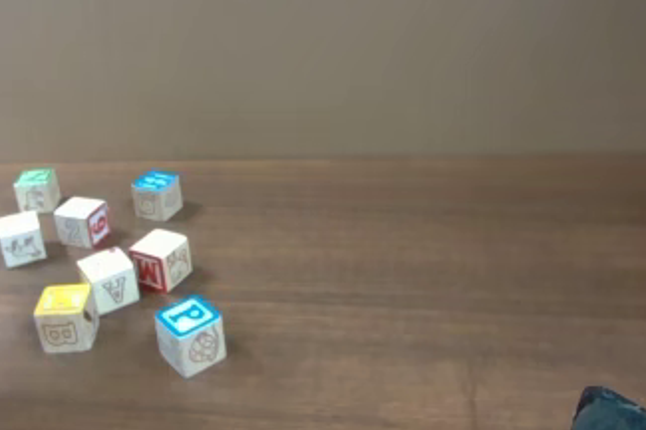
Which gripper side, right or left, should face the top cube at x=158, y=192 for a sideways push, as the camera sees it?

Left.

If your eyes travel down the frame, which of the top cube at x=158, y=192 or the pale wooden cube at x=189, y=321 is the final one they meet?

The pale wooden cube.

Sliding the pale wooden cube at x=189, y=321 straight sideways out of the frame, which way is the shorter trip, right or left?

Left.

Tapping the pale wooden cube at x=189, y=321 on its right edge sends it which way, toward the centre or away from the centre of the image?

Away from the centre.

